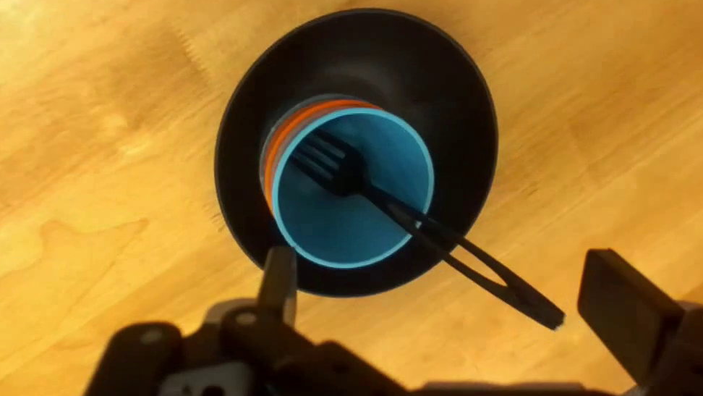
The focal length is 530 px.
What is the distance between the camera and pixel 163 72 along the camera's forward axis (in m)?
0.321

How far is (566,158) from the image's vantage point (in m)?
0.424

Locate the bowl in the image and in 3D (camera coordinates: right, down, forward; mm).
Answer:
(455, 87), at (60, -65, 314)

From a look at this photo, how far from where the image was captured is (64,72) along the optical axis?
0.307 m

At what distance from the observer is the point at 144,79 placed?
320 millimetres

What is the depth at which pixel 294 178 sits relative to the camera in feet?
1.113

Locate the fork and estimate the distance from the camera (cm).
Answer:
(379, 199), 28.8 cm

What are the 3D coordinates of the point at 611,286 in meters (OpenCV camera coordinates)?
(0.070, 0.024, 0.144)

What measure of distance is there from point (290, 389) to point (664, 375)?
0.064 meters

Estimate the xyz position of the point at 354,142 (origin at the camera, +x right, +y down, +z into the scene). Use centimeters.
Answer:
(0.2, -3.4, 32.5)

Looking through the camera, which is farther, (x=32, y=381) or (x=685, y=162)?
(x=685, y=162)

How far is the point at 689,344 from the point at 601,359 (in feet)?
1.505

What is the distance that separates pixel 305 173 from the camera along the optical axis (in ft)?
1.098

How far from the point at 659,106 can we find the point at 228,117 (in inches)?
13.67

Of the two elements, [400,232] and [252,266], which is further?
[252,266]

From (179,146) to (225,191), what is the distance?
0.188 feet

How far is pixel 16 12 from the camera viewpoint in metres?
0.291

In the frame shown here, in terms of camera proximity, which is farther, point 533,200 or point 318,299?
point 533,200

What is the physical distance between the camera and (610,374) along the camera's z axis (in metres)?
0.516
